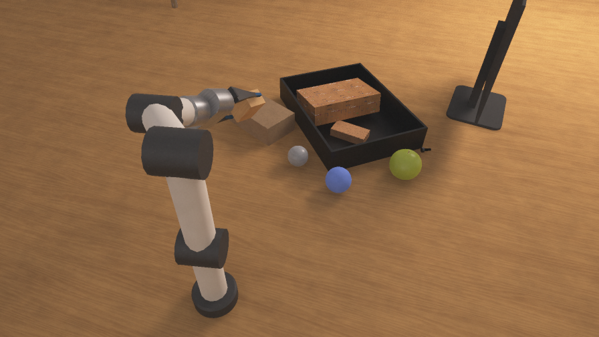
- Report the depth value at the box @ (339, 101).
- 1144mm.
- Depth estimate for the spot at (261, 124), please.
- 1097mm.
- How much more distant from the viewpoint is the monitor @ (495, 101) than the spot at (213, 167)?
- 245mm.
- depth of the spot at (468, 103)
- 1267mm.
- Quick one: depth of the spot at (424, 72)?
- 1458mm.
